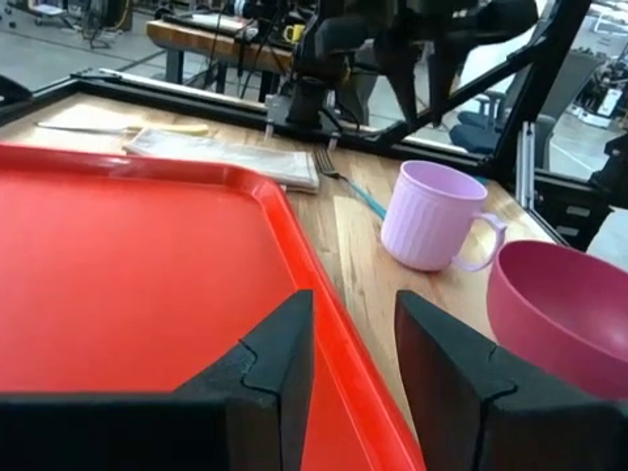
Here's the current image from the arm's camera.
Identify whichever of point x=211, y=255 and point x=258, y=372 lies farther from the camera.
Answer: The more distant is point x=211, y=255.
Of point x=527, y=175 and point x=234, y=329, which has the smaller depth?
Answer: Point x=234, y=329 sits closer.
What's the range from the camera to point x=547, y=90?
Answer: 690mm.
Estimate the distance that separates point x=258, y=372 and point x=527, y=175.
Answer: They're about 752mm apart.
Ranking point x=410, y=326 and point x=71, y=92 by distance from the camera, which comes out farther?
Answer: My answer is point x=71, y=92.
dist point x=211, y=255 to point x=71, y=92?
Answer: Straight line: 478mm.
How far is it from point x=234, y=329 over to point x=547, y=90?
Answer: Around 661mm.
